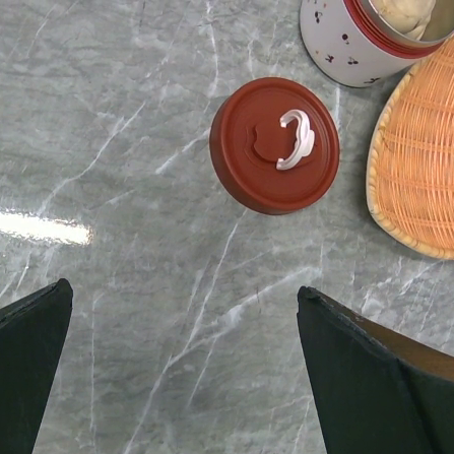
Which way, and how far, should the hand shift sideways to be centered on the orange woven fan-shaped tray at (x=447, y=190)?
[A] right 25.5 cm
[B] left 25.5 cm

A

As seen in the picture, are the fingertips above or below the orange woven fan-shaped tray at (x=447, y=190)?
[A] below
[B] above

A

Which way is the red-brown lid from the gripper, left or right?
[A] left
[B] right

B

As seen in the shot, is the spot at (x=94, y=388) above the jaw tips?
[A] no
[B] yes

A

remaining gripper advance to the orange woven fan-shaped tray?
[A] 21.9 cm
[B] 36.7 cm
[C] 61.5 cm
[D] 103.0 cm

A

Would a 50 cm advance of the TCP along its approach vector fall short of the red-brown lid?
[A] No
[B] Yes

A

